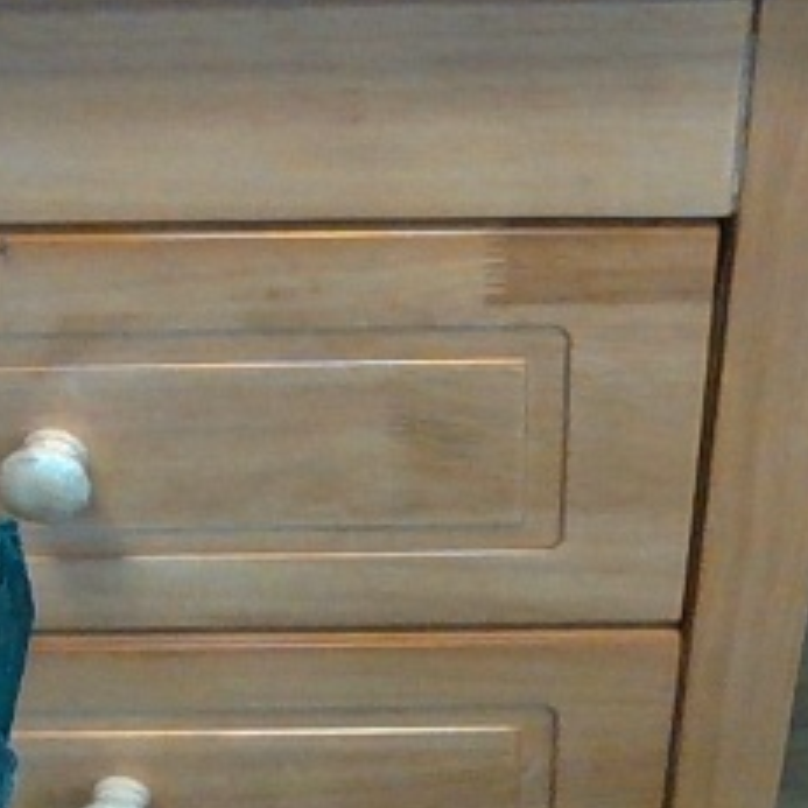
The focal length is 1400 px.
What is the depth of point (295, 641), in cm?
44.0
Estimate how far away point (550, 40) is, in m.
0.331
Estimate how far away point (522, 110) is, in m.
0.340
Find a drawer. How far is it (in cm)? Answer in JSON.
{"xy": [337, 428], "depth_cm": 39.4}
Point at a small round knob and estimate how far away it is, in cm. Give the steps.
Location: (43, 480)
Endpoints: (43, 431), (43, 522)
Span in the image = 522 - 431 = 91 px
Real span: about 2.5 cm
Depth = focal length * real span / span in the image = 1400 * 2.5 / 91 = 38.5 cm
